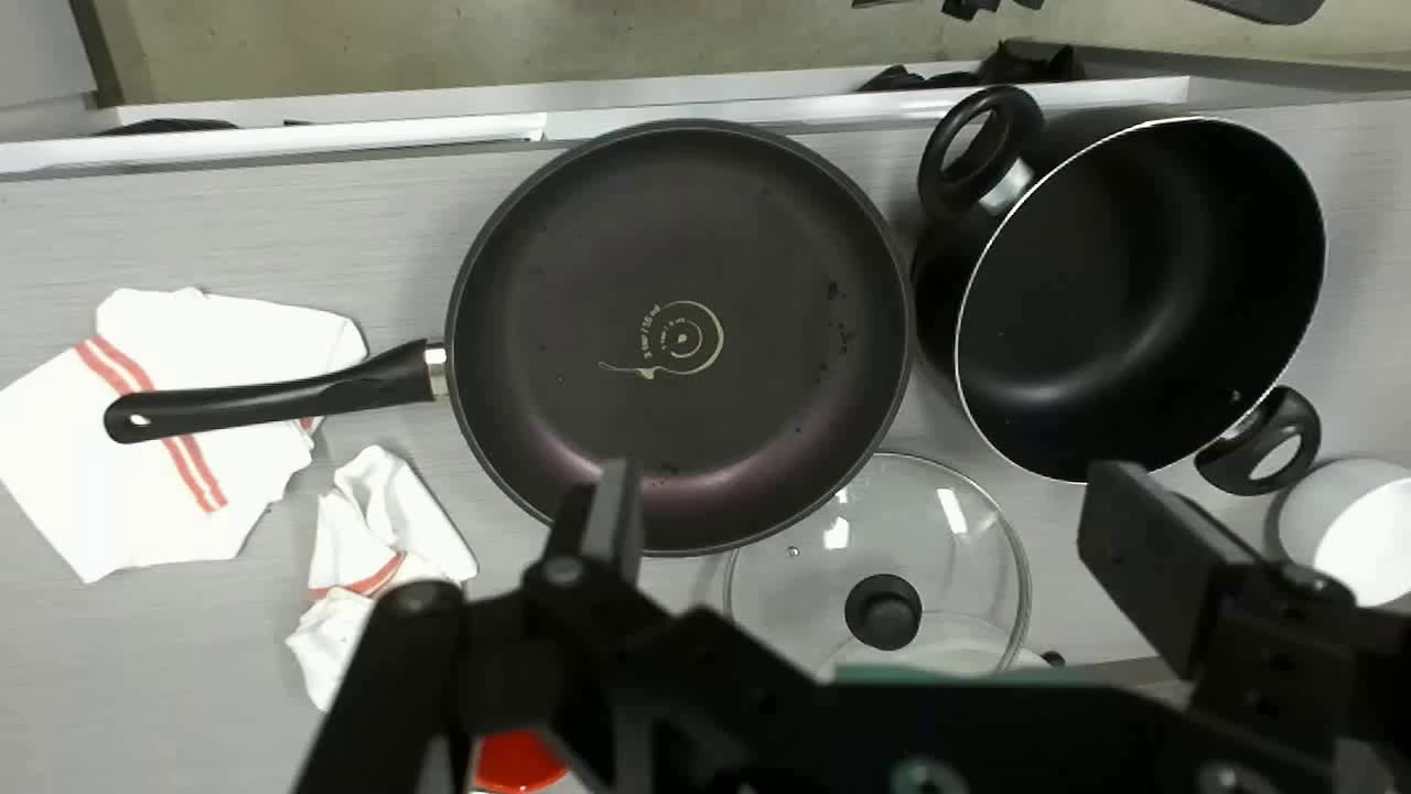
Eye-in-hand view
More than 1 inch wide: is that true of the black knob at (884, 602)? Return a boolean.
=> True
